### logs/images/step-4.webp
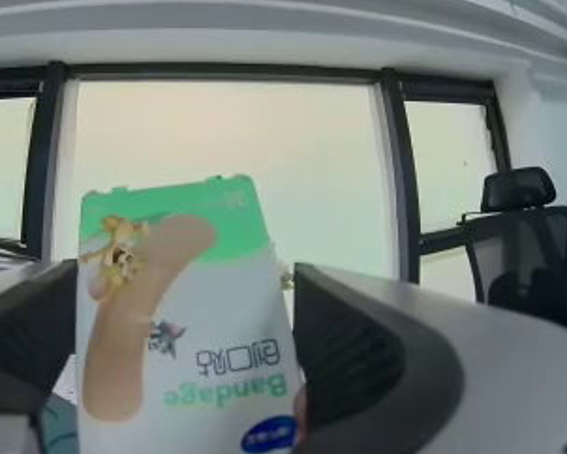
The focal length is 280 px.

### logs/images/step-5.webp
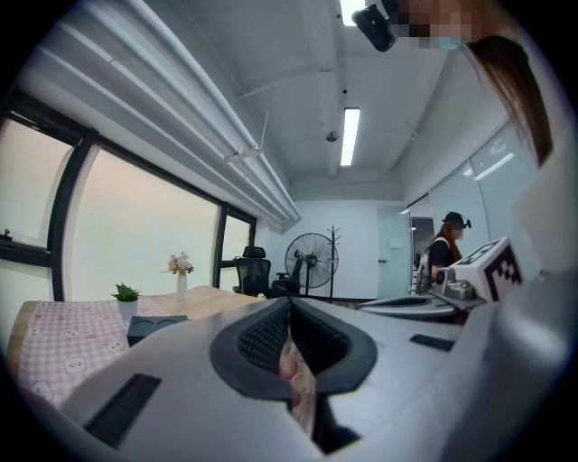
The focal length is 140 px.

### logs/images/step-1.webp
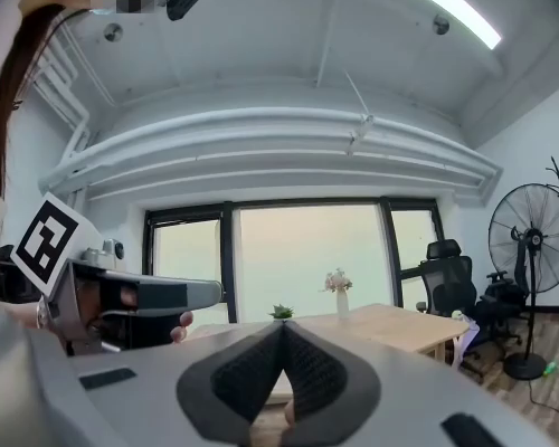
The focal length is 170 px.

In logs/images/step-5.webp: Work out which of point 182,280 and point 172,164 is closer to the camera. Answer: Point 182,280
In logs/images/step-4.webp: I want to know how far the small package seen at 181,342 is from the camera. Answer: ~0.090 meters
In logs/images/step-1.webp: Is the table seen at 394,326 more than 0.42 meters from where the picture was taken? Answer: Yes
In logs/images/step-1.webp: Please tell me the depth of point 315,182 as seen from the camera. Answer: ~1.479 meters
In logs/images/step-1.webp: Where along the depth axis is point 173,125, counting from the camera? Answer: ~0.953 meters
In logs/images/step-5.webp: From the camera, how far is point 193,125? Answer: ~0.761 meters
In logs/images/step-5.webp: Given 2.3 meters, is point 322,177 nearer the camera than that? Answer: No
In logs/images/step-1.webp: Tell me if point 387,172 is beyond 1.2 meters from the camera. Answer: Yes
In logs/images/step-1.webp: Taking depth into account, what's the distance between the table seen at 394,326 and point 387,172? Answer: ~1.490 meters
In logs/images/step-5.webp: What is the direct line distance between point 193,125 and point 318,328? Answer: ~1.336 meters
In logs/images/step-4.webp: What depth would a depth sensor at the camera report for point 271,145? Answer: ~1.316 meters
